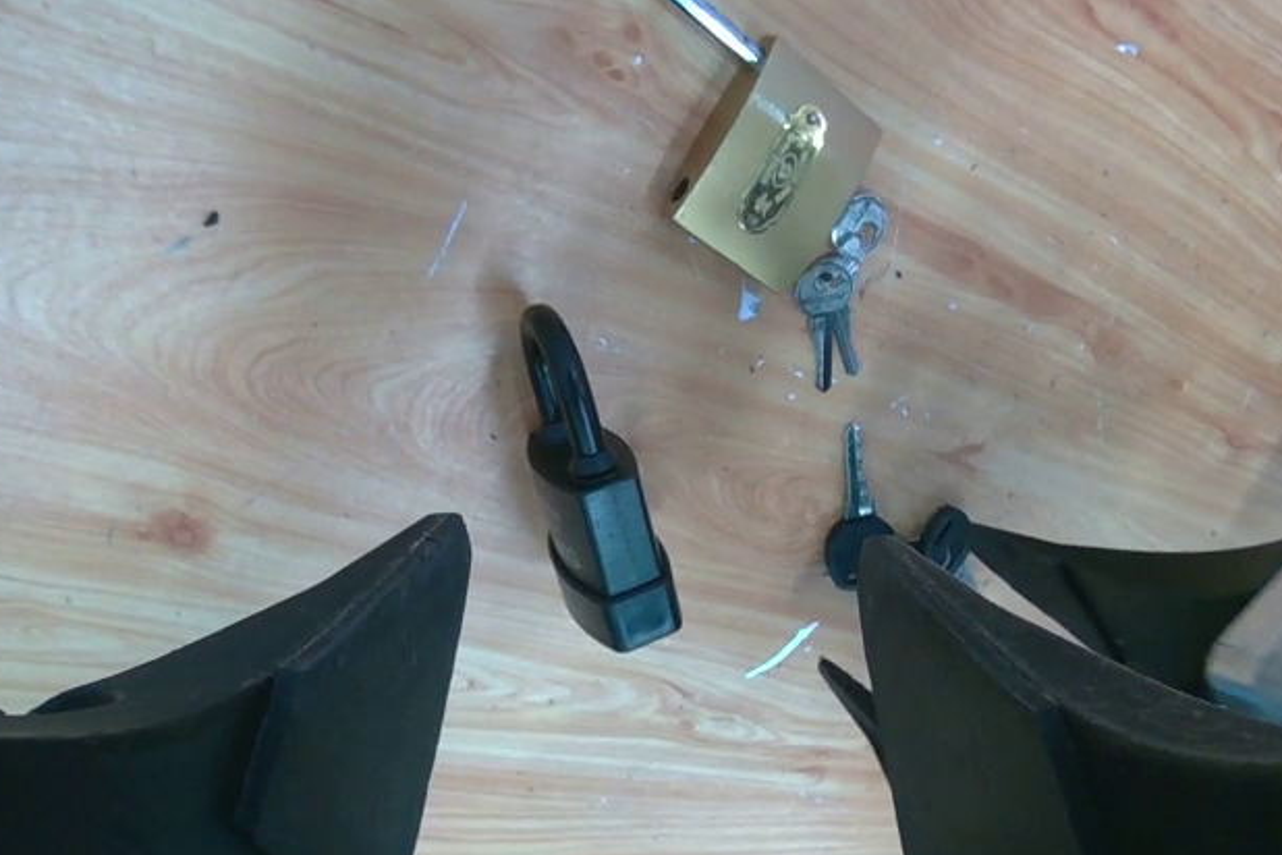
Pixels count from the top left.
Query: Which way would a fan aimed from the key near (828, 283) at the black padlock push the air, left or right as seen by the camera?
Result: left
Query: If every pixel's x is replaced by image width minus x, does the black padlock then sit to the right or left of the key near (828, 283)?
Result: right
